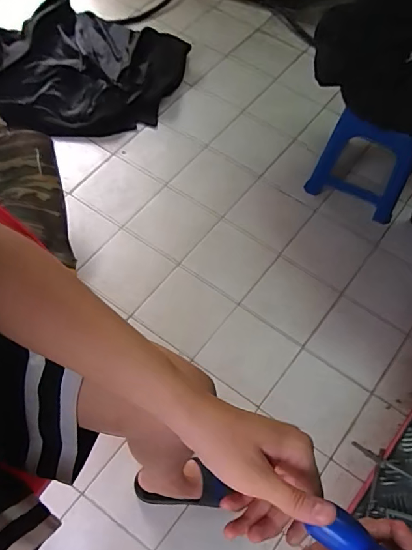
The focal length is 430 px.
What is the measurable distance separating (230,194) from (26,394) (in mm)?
986

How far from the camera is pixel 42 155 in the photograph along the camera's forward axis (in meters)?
1.156

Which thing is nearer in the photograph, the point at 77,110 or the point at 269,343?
the point at 269,343

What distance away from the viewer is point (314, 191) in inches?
53.92

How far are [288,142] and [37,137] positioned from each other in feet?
2.489

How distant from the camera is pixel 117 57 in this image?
63.89 inches

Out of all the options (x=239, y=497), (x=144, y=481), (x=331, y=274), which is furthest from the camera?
(x=331, y=274)

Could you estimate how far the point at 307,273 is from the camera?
4.030ft

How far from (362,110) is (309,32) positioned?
0.830 metres

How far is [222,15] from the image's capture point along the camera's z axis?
1.796 metres

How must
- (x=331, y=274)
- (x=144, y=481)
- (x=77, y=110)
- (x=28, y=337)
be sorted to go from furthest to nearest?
(x=77, y=110), (x=331, y=274), (x=144, y=481), (x=28, y=337)

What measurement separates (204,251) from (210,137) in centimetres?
42.1

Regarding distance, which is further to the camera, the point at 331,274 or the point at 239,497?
the point at 331,274

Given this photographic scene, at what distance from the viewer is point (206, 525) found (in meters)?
0.820

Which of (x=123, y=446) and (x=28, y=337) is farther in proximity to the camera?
(x=123, y=446)

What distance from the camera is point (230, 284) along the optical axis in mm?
1178

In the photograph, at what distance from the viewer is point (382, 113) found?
1.137m

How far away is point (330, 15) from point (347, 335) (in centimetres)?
71.5

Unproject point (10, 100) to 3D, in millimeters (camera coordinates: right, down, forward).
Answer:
(-599, -497, 1458)

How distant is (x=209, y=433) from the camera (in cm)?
29.3

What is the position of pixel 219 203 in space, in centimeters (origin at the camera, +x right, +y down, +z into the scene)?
(3.8, -18.1, 133.0)

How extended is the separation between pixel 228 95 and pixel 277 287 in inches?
29.49

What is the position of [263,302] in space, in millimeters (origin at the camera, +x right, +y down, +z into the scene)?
(151, 89, 1155)
